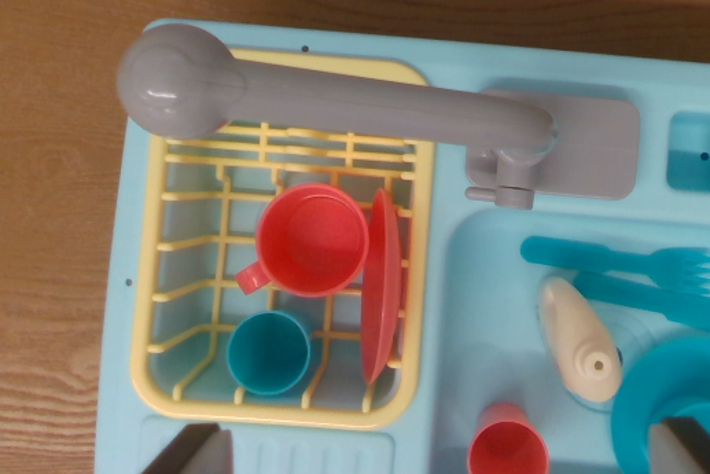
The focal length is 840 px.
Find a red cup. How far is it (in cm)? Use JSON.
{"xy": [312, 232], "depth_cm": 47.5}
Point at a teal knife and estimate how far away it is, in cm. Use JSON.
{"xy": [703, 312], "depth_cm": 48.0}
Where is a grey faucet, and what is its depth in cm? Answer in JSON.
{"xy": [181, 83], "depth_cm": 23.1}
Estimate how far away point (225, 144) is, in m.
0.462
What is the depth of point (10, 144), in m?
0.530
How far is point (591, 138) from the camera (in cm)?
40.9
